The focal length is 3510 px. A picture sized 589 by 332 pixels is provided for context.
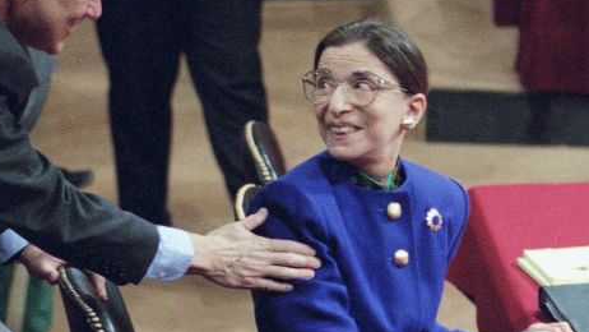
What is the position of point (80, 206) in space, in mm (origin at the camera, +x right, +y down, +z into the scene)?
(-336, 63, 5519)

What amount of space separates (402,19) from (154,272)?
26.3 feet

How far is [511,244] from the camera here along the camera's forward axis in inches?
242

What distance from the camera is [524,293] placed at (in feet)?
18.6

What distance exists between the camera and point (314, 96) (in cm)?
539

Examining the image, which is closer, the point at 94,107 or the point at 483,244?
the point at 483,244

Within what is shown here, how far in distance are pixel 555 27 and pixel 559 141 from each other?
1.51ft

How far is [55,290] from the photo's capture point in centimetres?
975

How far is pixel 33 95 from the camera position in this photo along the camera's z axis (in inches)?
238

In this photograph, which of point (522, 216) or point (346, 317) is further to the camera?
point (522, 216)

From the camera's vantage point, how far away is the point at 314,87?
17.9 ft

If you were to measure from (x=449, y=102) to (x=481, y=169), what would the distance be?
555 millimetres

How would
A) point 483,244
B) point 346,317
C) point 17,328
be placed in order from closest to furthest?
point 346,317 < point 483,244 < point 17,328

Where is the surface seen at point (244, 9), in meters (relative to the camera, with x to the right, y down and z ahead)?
(-0.14, -0.43, 9.74)

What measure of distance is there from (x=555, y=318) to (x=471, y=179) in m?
5.69

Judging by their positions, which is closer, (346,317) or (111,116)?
(346,317)

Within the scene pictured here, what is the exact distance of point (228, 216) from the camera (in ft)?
35.2

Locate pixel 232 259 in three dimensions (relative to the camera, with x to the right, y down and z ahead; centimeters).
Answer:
(-9, 14, 520)

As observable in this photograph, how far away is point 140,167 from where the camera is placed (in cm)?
1002

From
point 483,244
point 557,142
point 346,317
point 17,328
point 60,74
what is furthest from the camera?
point 60,74

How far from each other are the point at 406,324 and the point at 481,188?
5.23 ft

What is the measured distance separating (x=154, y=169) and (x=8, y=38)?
473 cm

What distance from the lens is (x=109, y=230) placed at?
5518 millimetres
